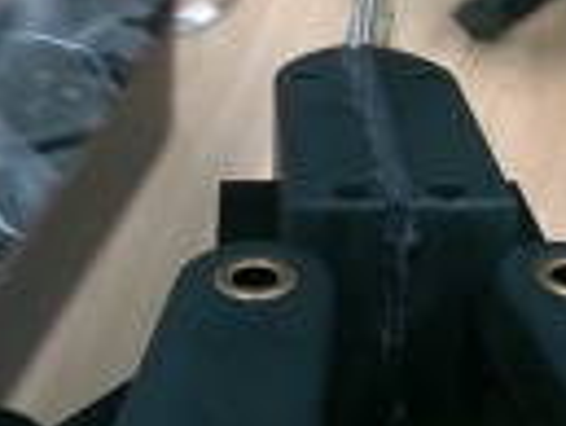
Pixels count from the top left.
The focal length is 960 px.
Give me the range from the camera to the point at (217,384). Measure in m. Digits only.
0.068
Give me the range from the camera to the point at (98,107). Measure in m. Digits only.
0.262
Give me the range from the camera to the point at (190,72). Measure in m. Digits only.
0.349
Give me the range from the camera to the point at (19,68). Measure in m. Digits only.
0.263
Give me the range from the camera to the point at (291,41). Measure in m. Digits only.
0.363
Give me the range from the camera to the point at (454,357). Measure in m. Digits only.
0.092
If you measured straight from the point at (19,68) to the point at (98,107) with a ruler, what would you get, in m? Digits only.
0.025
